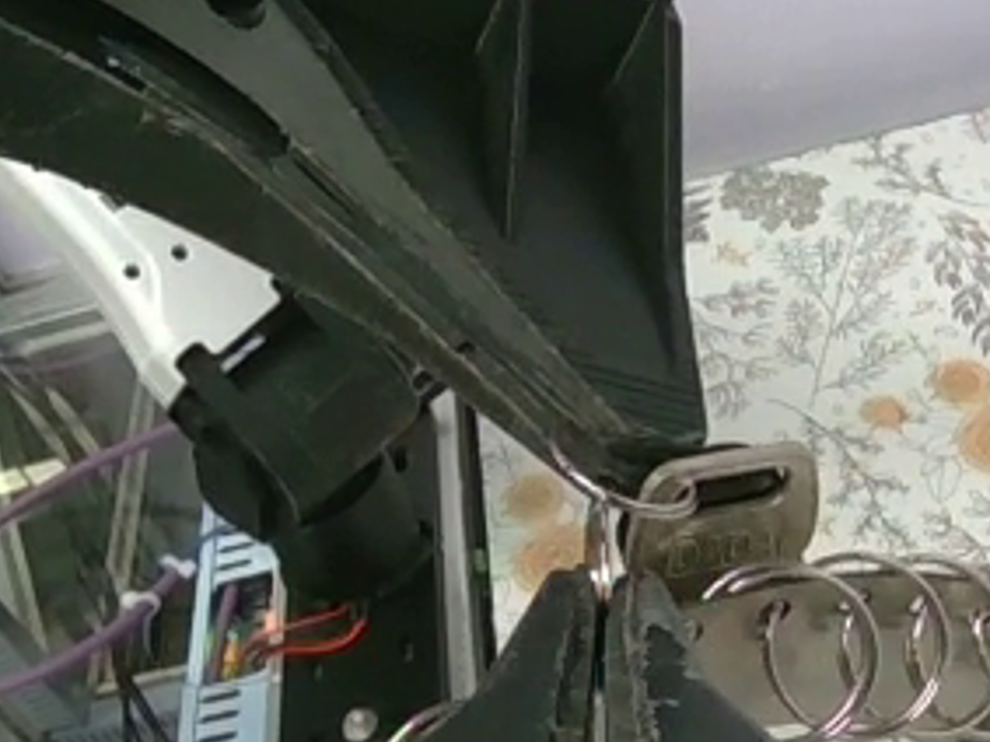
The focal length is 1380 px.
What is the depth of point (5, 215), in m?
0.814
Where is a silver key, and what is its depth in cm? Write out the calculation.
Pixel: (760, 488)
Endpoints: (623, 545), (816, 497)
Apparent size = √((816 − 623)² + (545 − 497)²) = 199 px
Actual size ≈ 2.4 cm
Depth = focal length × actual size ÷ apparent size = 1380 × 2.4 ÷ 199 = 16.6 cm
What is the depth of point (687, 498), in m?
0.160
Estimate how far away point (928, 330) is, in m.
0.653
